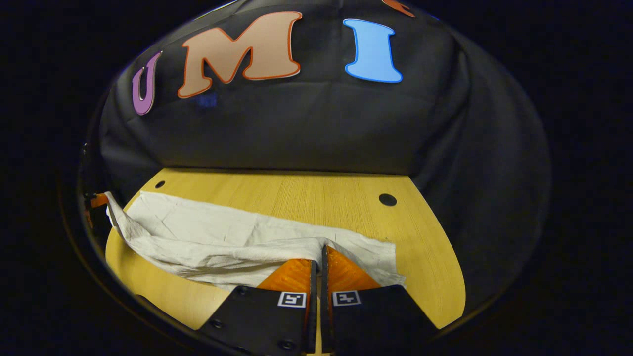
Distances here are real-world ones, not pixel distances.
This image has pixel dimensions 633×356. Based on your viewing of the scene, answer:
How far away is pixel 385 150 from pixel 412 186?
7.34 inches

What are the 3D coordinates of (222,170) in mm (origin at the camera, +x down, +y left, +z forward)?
(-46, 330, 478)

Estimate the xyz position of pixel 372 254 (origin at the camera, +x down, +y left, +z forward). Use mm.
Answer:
(162, -108, 269)

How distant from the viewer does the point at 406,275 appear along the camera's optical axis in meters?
0.217

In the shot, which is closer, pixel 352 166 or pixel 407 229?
pixel 407 229

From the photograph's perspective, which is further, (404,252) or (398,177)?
(398,177)

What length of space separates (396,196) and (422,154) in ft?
0.620

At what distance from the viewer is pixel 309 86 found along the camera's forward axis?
28.7 cm

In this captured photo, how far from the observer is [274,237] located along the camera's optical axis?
0.291 meters

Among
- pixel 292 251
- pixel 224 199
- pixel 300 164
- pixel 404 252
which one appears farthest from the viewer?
pixel 300 164

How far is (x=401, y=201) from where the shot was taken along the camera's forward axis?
1.350ft

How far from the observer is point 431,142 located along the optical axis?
0.399 m

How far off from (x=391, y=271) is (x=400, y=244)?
0.261 ft

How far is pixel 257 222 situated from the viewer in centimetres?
31.8

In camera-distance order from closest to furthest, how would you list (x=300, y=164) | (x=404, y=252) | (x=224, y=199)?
1. (x=404, y=252)
2. (x=224, y=199)
3. (x=300, y=164)

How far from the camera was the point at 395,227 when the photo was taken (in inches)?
13.02

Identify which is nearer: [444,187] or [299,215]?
[299,215]

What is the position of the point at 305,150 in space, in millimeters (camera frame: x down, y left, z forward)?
(-99, 32, 420)

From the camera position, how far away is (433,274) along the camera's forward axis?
20.5cm

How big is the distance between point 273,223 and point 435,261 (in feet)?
1.248

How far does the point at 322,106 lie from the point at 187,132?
0.397m

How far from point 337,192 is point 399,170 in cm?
25.1

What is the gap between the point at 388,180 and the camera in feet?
1.634
